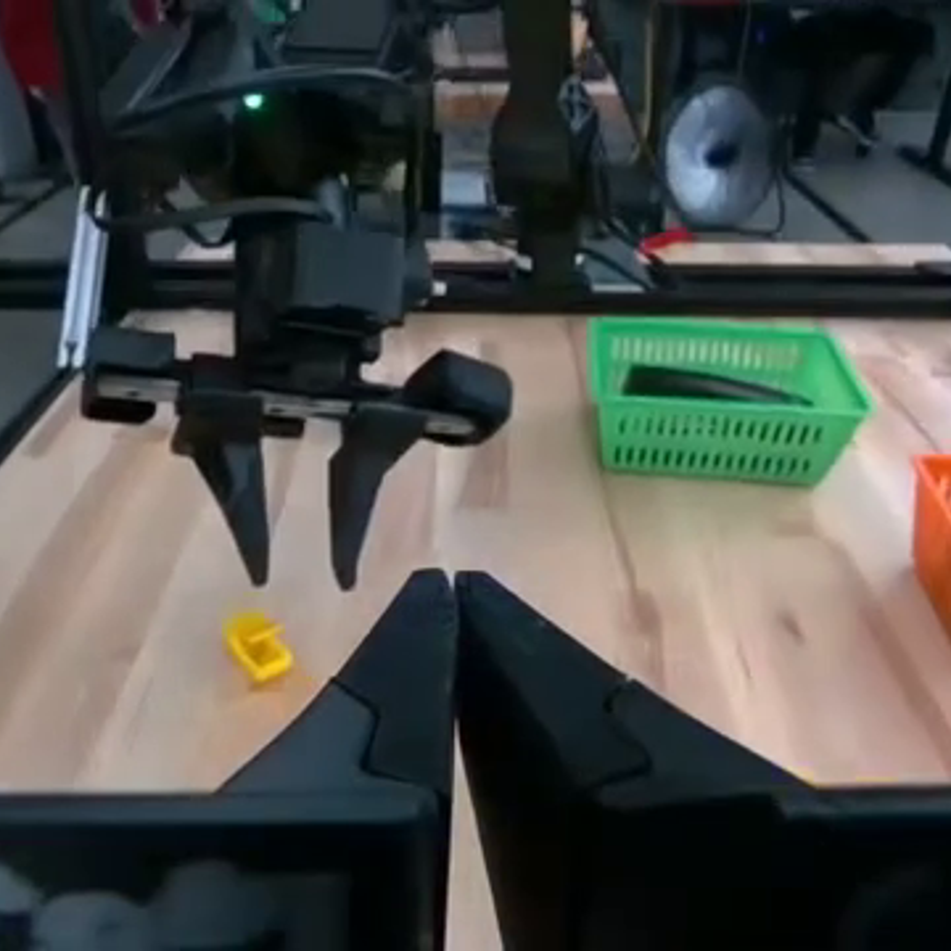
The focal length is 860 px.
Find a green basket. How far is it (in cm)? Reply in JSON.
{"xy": [664, 437], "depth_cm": 49.0}
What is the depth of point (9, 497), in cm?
50.8
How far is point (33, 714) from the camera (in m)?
0.37
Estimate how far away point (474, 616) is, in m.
0.09
